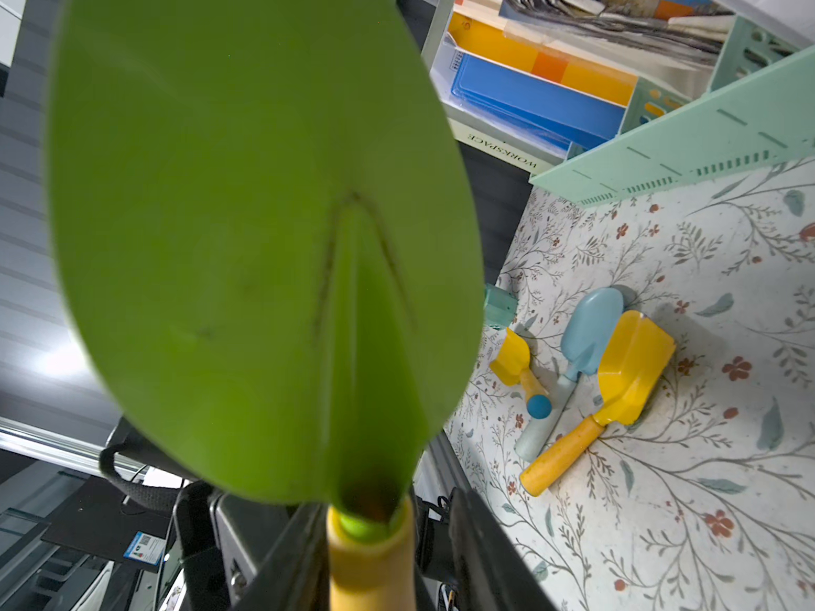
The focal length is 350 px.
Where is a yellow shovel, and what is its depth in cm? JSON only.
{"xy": [640, 348], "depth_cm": 30.0}
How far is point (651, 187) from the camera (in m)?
0.365
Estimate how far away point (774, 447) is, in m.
0.211
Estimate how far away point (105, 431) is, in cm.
67.8
